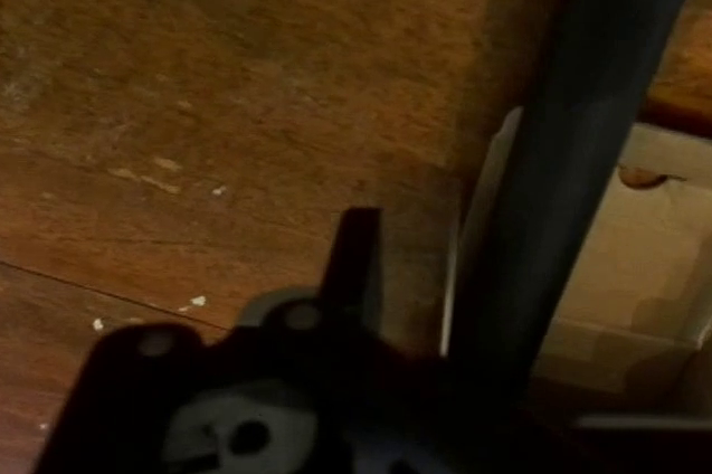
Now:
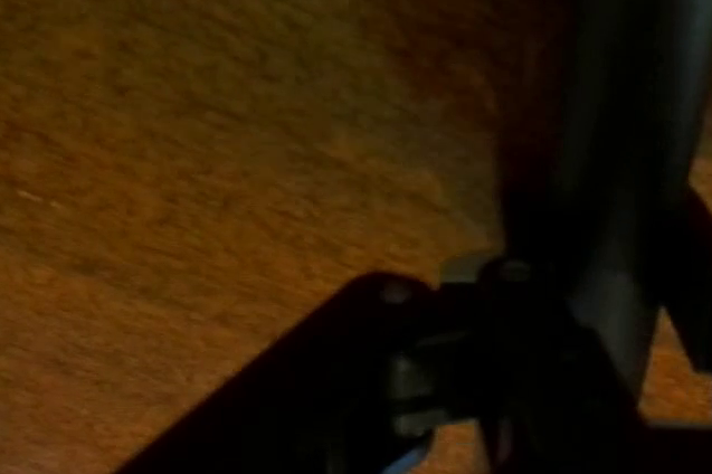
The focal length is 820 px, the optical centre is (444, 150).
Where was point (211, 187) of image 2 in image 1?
out of view
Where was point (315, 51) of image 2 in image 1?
out of view
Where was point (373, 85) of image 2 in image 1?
out of view
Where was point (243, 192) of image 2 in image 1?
out of view
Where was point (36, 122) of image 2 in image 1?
out of view
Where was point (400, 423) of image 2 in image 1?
on the gripper
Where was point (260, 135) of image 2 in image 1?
out of view
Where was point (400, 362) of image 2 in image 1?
on the gripper
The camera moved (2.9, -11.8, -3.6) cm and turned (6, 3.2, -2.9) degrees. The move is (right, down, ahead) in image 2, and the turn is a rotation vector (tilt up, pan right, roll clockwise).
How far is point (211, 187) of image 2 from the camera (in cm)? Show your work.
Same point in image 1: out of view, so can't triangulate
Depth by eye ~ 18.0 cm
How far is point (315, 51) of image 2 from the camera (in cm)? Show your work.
Same point in image 1: out of view, so can't triangulate
Depth by eye ~ 16.2 cm
